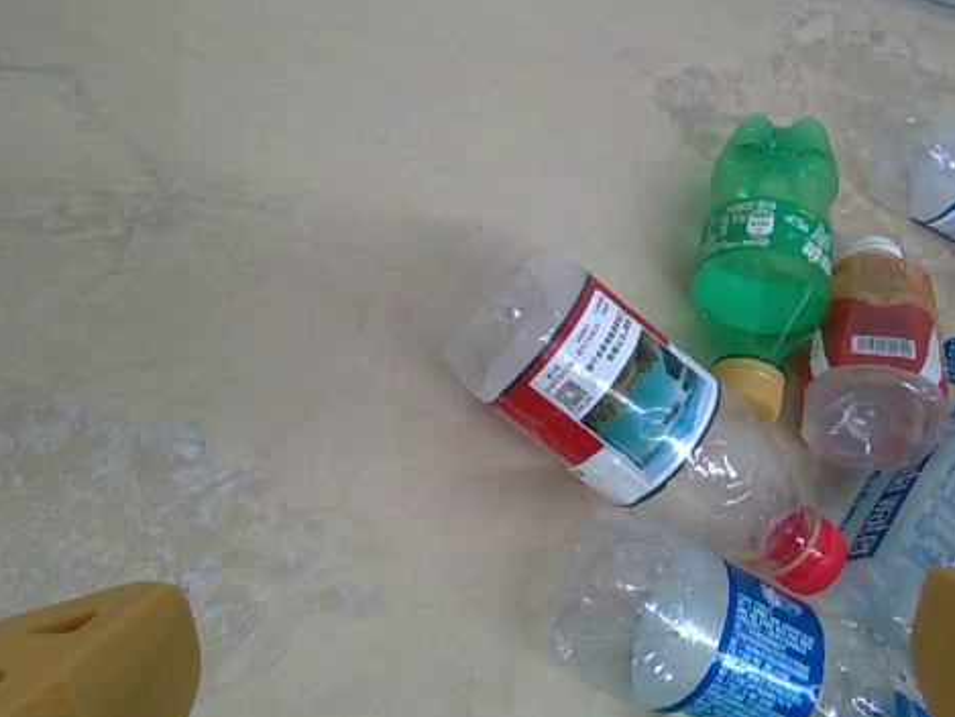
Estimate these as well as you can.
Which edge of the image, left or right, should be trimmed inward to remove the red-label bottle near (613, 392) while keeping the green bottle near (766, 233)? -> left
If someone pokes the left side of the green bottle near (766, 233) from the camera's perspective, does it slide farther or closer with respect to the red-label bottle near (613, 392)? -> farther
